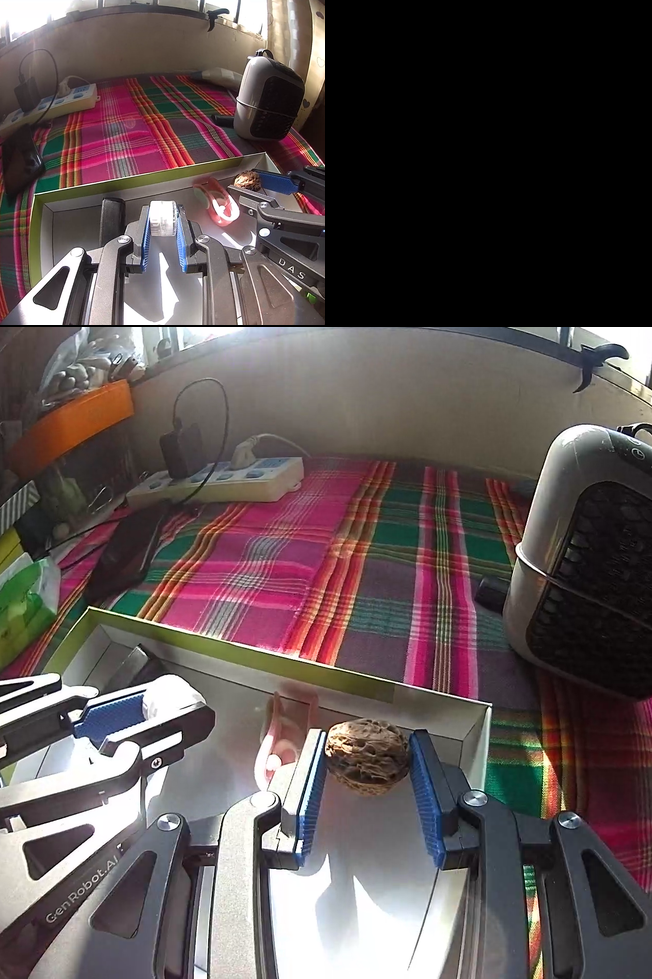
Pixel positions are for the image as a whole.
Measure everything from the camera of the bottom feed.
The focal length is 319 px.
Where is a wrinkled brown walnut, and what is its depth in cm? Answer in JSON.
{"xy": [367, 762], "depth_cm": 10.4}
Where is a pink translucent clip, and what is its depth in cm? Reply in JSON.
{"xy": [283, 731], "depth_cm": 12.7}
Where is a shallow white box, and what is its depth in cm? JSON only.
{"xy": [243, 648], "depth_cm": 13.0}
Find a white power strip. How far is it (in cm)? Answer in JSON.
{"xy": [222, 480], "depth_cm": 27.9}
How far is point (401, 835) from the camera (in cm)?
11.6
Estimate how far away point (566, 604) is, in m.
0.123
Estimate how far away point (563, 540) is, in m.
0.105
